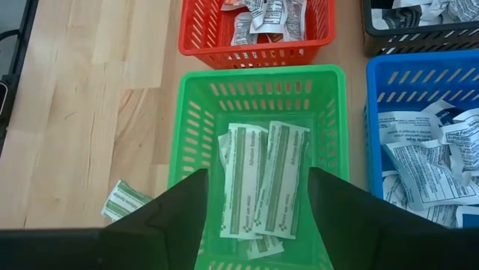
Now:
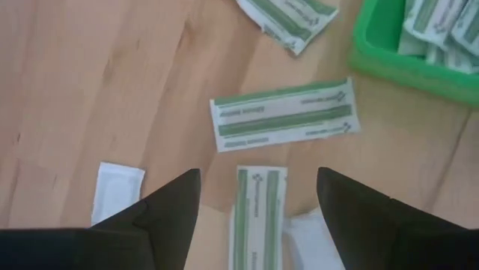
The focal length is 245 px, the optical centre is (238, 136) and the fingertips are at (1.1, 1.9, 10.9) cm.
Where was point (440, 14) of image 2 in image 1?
[244, 220]
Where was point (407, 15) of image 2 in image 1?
[222, 227]
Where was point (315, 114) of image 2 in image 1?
out of view
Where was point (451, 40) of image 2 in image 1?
[258, 233]
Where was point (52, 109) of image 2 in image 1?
out of view
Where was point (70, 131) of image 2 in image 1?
out of view
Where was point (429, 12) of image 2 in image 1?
[236, 220]
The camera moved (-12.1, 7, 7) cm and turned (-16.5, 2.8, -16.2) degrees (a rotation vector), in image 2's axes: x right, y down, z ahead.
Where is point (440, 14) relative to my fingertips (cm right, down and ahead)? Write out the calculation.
Match in image 1: (244, 220)
Lens distortion: small
Without the rotation = (244, 220) rotated by (16.5, -2.8, 16.2) degrees = (219, 144)
Parallax in x = 219 − 440 = -221 px
Pixels from centre = 219 − 238 = -19 px
Depth = (focal length × move right − pixels from centre × move ahead) ÷ parallax = (245 × (-12.1) − (-19) × 7) ÷ (-221) = (-2964.5 − (-133)) ÷ (-221) = -2831.5 ÷ (-221) = 12.8 cm
Right of the camera = (x − centre x) × depth ÷ focal length = (440 − 238) × 12.8 ÷ 245 = 10.6 cm
Down from the camera = (y − centre y) × depth ÷ focal length = (14 − 136) × 12.8 ÷ 245 = -6.4 cm
Offset = (right, down, depth) − fingertips = (10.6, -6.4, 12.8) − (1.1, 1.9, 10.9) = (9.5, -8.3, 1.9) cm
If I closed now, would that point be between the fingertips? no
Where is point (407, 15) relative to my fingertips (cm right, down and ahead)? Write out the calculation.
Match in image 1: (222, 227)
Lens distortion: small
Without the rotation = (222, 227) rotated by (16.5, -2.8, 16.2) degrees = (197, 145)
Parallax in x = 197 − 407 = -210 px
Pixels from centre = 197 − 238 = -41 px
Depth = (focal length × move right − pixels from centre × move ahead) ÷ parallax = (245 × (-12.1) − (-41) × 7) ÷ (-210) = (-2964.5 − (-287)) ÷ (-210) = -2677.5 ÷ (-210) = 12.8 cm
Right of the camera ≈ 9.0 cm
Down from the camera ≈ -6.5 cm
Offset = (right, down, depth) − fingertips = (9.0, -6.5, 12.8) − (1.1, 1.9, 10.9) = (7.9, -8.4, 1.9) cm
If I closed now, would that point be between the fingertips? no
